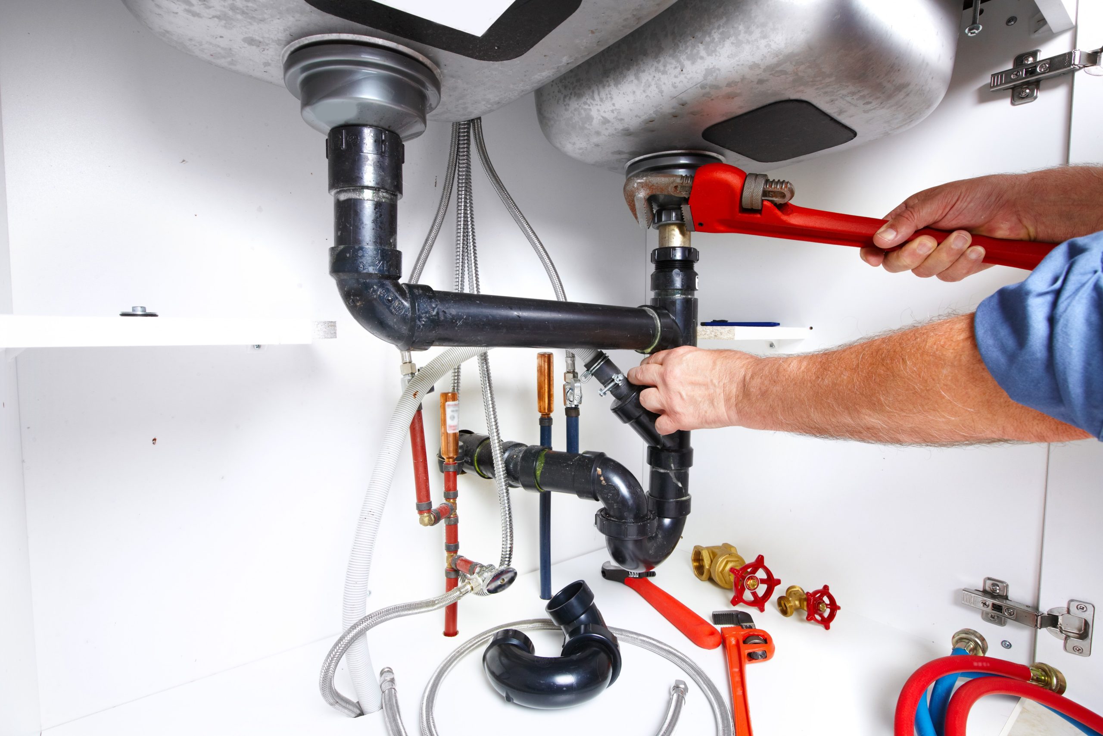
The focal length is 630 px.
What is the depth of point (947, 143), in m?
0.710
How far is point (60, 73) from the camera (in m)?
0.553
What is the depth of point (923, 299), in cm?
72.3
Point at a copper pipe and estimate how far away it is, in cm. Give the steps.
Position in the image: (451, 499)
Opposite edges: (449, 391), (451, 636)
Apparent span = √((451 − 449)² + (636 − 391)²) = 245 px
Actual span ≈ 27.1 cm
Depth = focal length × actual span / apparent span = 630 × 27.1 / 245 = 69.7 cm
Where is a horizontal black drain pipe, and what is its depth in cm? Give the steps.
Position in the image: (432, 308)
Opposite edges: (333, 212), (664, 348)
Apparent span = √((664 − 333)² + (348 − 212)²) = 358 px
Actual span ≈ 28.2 cm
Depth = focal length × actual span / apparent span = 630 × 28.2 / 358 = 49.6 cm
